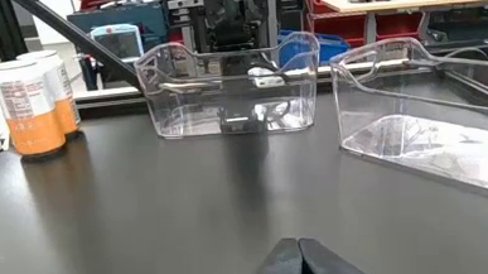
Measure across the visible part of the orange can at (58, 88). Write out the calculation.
Physical size ≈ 12.0 cm
Edge pixels: (35, 52), (80, 123)
Apparent size = √((80 - 35)² + (123 - 52)²) = 84 px
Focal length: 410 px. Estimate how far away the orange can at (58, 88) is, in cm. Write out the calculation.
Depth = focal length · physical size / apparent size = 410 · 12.0 / 84 = 58.6 cm
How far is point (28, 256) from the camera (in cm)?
37.1
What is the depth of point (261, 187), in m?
0.45
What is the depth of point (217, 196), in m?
0.44
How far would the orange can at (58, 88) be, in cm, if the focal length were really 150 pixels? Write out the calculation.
Depth = focal length · physical size / apparent size = 150 · 12.0 / 84 = 21.4 cm
